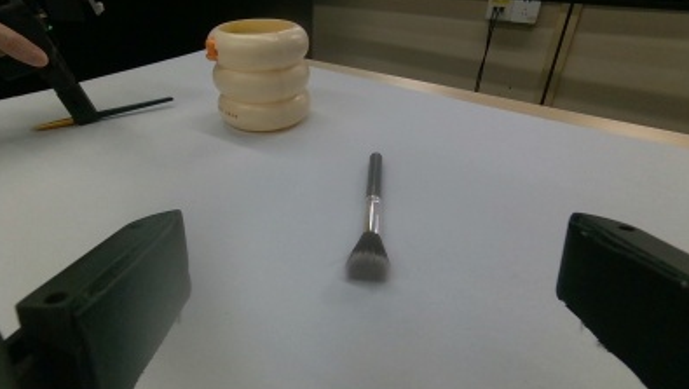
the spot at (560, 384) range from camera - 176 millimetres
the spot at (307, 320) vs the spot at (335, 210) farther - The spot at (335, 210)
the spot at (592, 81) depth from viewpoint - 1317 millimetres
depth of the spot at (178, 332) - 199 millimetres
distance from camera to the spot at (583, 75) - 1325 millimetres
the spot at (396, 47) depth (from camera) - 1618 millimetres
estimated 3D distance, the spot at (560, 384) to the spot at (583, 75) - 1451 millimetres
